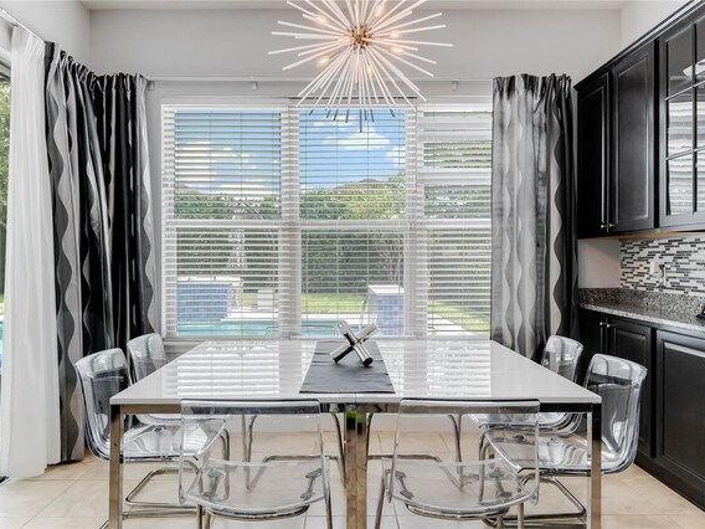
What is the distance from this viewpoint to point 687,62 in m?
2.94

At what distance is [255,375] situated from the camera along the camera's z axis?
2393mm

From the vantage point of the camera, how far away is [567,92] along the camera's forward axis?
399 cm

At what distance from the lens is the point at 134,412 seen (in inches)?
78.5

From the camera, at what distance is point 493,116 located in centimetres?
396

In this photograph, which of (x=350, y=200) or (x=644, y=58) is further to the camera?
(x=350, y=200)

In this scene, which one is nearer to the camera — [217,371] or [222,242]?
[217,371]

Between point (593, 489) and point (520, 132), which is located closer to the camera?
point (593, 489)

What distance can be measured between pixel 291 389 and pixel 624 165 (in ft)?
8.45

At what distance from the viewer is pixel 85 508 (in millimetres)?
2795

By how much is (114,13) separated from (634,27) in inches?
143

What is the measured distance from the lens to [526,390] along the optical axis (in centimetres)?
211

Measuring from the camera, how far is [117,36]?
4081 millimetres

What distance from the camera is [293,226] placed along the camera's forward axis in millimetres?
4164

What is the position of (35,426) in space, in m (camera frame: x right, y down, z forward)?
(-1.75, 0.89, 3.14)

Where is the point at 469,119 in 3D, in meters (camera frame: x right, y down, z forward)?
(0.85, -1.05, 4.17)

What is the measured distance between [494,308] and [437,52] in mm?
1878

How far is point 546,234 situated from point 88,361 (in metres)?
2.97

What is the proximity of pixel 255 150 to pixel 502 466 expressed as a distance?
9.57 feet

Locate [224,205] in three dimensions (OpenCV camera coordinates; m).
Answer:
(-0.93, -0.43, 4.15)

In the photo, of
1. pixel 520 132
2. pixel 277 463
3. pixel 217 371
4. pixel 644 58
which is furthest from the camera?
pixel 520 132

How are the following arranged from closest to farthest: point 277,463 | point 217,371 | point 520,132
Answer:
point 277,463 → point 217,371 → point 520,132

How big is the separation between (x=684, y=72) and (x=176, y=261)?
334 cm
